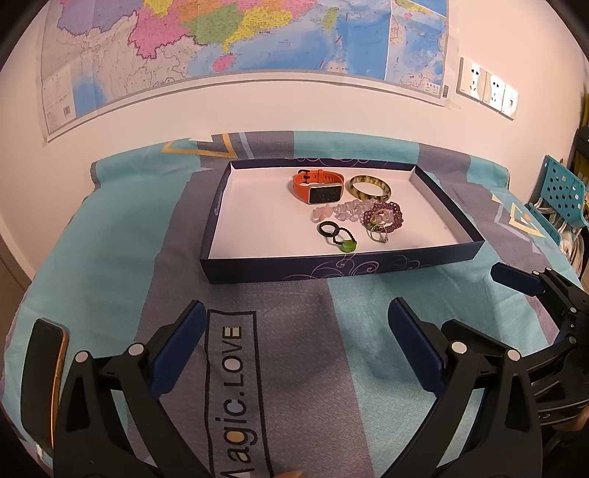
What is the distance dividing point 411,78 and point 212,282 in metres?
0.46

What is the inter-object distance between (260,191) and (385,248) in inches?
6.73

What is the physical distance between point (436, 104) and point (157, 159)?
0.55 metres

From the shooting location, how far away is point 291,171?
1.032ft

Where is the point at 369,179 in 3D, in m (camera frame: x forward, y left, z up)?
(0.320, -0.109, 0.087)

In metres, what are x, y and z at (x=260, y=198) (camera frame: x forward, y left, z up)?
(0.278, 0.045, 0.048)

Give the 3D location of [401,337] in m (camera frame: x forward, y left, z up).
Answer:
(0.091, -0.049, -0.047)

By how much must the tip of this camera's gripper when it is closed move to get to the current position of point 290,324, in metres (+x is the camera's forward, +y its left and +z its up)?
(0.033, 0.004, -0.032)

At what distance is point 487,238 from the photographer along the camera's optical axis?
24.5 centimetres

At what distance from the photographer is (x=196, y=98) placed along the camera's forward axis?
30.5 cm

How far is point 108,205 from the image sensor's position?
27.1cm

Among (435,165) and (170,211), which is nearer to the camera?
(170,211)

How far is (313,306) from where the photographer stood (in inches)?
6.92

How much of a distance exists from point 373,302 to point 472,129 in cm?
50.2

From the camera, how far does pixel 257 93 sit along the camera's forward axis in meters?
0.32

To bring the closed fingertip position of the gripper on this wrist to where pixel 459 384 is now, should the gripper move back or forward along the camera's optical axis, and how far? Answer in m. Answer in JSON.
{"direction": "back", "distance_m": 0.086}

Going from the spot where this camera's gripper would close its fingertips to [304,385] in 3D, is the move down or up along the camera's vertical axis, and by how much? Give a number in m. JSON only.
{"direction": "down", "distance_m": 0.065}

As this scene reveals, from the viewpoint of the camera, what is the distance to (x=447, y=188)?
334 mm

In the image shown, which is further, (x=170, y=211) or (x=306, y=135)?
(x=306, y=135)

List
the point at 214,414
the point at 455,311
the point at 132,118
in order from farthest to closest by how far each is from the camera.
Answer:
the point at 132,118
the point at 455,311
the point at 214,414

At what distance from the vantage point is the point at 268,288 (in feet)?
0.61

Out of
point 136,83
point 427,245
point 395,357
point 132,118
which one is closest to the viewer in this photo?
point 395,357

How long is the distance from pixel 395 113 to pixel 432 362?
1.399 ft

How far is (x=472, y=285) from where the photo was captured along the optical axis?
0.19m

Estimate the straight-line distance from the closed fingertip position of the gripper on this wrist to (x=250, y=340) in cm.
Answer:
5.7

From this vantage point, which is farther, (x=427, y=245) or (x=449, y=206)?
(x=449, y=206)

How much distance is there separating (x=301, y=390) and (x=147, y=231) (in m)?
0.24
